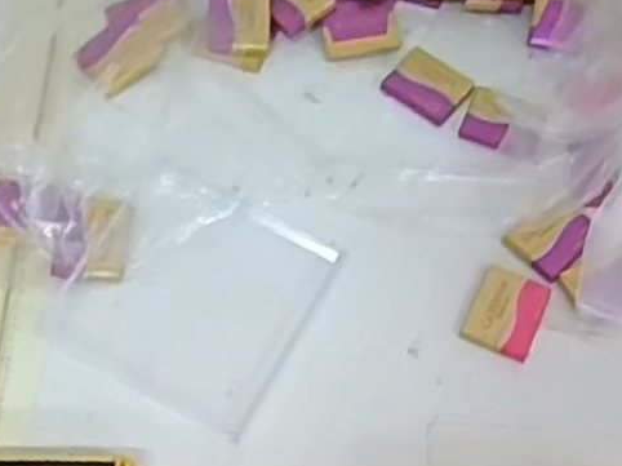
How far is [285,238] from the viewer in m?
0.434

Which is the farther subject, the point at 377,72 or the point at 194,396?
the point at 377,72

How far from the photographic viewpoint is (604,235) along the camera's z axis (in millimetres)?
423

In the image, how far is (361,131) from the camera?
0.468 meters

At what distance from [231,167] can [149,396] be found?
12.2cm

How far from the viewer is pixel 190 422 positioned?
15.56 inches

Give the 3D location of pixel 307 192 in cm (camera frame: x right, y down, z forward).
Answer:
(-0.1, -1.9, 45.0)

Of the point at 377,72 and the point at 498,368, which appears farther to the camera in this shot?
the point at 377,72

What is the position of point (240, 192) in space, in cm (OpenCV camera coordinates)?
(-3.4, -1.9, 45.0)

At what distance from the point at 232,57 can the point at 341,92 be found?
5.9 centimetres

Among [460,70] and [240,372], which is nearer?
[240,372]

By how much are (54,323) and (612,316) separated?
0.254 meters

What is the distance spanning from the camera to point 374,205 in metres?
0.444

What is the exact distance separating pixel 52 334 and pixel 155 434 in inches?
2.67

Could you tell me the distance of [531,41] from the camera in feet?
1.614

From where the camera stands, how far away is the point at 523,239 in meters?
0.432

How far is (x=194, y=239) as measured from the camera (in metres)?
0.433

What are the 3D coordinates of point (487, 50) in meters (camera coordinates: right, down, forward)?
(0.094, -0.097, 0.489)

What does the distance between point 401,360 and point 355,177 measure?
97 mm

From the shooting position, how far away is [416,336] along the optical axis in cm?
41.4

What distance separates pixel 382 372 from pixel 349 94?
153 millimetres
